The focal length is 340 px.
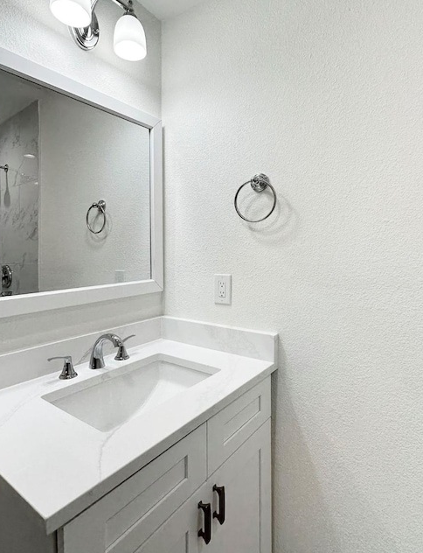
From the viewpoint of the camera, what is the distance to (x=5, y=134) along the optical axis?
1.03 metres

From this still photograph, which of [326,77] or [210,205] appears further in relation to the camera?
[210,205]

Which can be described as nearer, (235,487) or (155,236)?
(235,487)

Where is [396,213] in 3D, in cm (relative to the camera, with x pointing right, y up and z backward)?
(55, 19, -98)

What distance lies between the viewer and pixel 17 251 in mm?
1060

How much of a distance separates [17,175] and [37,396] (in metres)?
0.65

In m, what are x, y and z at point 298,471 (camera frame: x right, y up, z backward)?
(0.31, -0.70, -1.17)

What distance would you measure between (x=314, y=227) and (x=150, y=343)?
2.72ft

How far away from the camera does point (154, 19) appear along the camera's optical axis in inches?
59.2

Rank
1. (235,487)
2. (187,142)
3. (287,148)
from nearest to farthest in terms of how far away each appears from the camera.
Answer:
1. (235,487)
2. (287,148)
3. (187,142)

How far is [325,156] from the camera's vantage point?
111cm

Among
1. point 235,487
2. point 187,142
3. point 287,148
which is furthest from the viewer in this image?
point 187,142

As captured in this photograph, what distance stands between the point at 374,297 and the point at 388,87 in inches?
24.6

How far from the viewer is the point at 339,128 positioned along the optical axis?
108 cm

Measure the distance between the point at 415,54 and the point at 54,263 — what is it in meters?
1.26

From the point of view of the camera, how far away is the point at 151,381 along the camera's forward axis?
1.29m

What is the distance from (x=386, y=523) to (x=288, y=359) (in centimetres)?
58

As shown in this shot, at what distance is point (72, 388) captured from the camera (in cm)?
103

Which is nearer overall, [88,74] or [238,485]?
[238,485]

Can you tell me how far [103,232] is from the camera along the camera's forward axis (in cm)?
132

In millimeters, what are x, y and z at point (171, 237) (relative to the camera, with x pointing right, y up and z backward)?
(-174, 172, -1524)

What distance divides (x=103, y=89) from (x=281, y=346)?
1.16 meters

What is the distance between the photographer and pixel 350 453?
1062 mm
